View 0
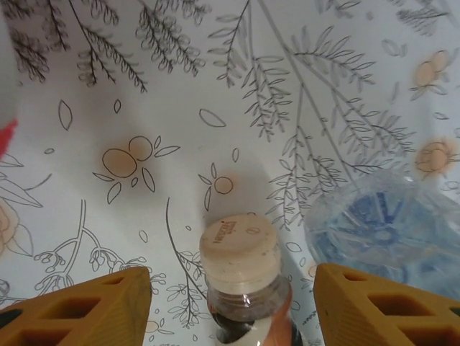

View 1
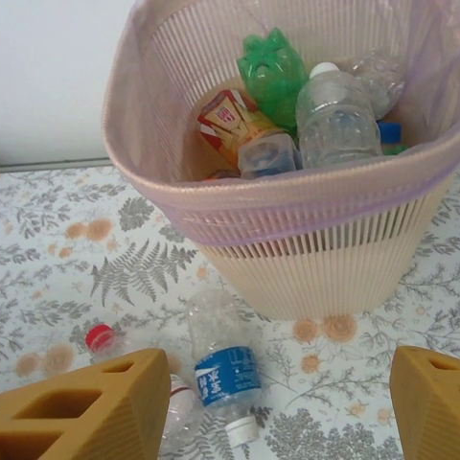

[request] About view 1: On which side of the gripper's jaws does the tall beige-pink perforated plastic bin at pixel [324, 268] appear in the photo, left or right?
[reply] right
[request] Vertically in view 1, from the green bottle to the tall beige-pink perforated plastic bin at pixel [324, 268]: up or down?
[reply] down
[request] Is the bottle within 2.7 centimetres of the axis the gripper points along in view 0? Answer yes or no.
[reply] yes
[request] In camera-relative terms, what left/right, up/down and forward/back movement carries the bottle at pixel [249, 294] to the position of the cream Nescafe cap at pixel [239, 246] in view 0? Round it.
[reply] left by 0 centimetres, up by 2 centimetres, back by 0 centimetres
